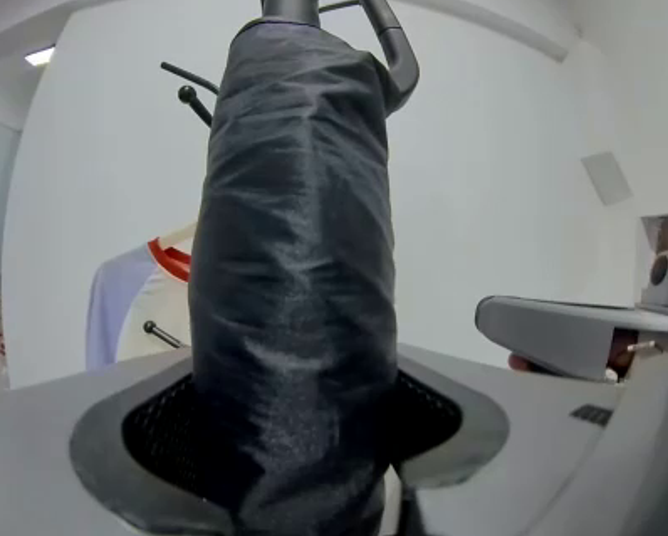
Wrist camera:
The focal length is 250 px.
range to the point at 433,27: 0.665 m.
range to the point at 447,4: 0.638 m.
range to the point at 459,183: 0.719 m.
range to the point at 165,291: 0.357 m.
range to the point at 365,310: 0.071 m.
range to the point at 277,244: 0.062 m.
